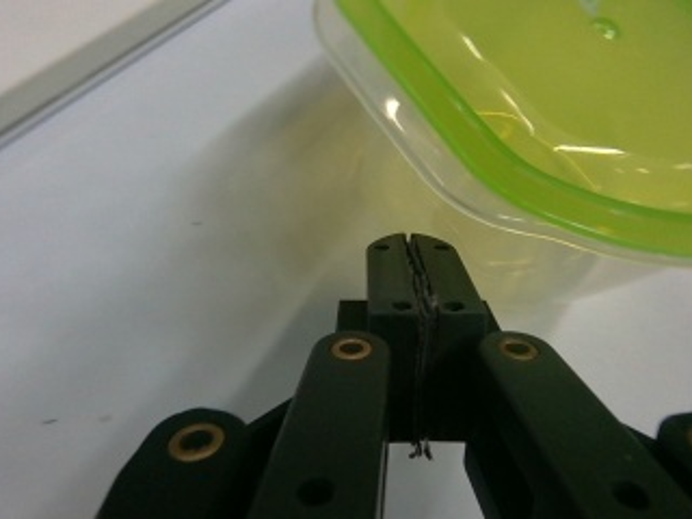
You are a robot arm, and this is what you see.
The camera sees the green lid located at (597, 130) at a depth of 16 cm.
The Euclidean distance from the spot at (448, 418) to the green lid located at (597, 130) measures 13 cm.
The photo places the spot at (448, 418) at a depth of 8 cm.
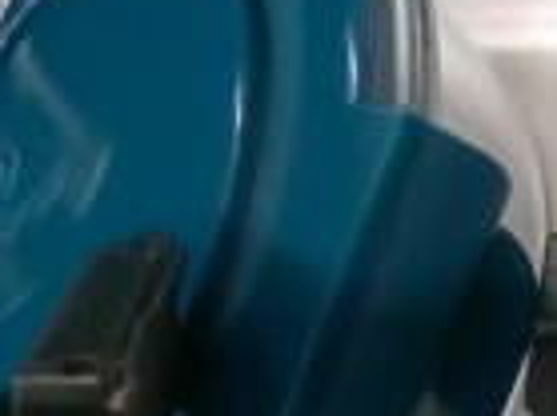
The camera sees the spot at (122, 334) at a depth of 8 cm.
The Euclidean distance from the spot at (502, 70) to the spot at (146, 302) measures 37 cm.
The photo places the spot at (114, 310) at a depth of 9 cm.
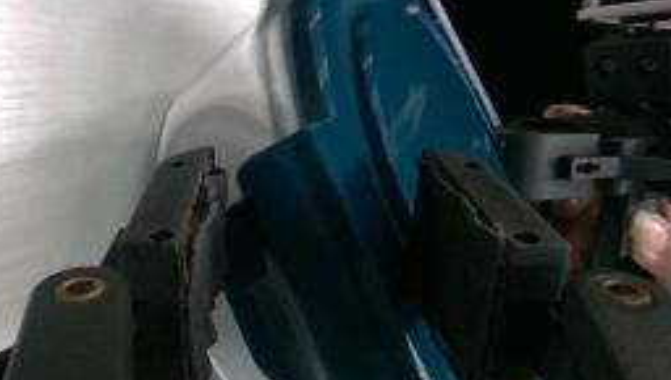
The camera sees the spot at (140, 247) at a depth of 7 cm.
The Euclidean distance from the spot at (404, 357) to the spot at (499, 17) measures 108 cm.
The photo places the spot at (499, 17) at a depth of 108 cm.
